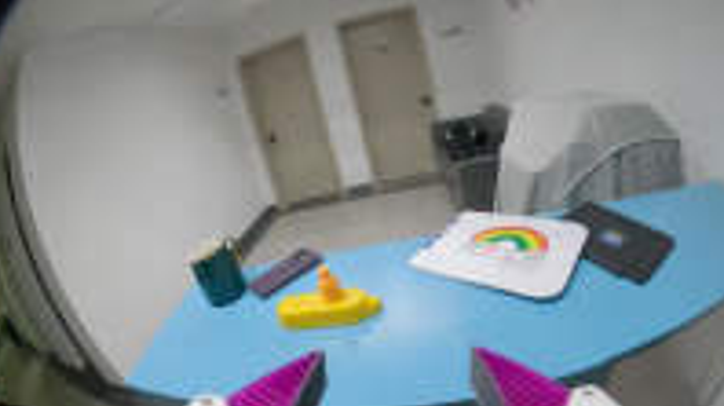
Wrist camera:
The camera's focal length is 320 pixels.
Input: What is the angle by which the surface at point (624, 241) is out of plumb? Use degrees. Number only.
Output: 89
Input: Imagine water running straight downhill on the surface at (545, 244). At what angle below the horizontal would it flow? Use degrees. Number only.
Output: 5
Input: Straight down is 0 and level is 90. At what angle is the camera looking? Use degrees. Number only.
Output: 70
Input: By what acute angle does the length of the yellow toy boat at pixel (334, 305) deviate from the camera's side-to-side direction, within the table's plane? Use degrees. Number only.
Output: 6
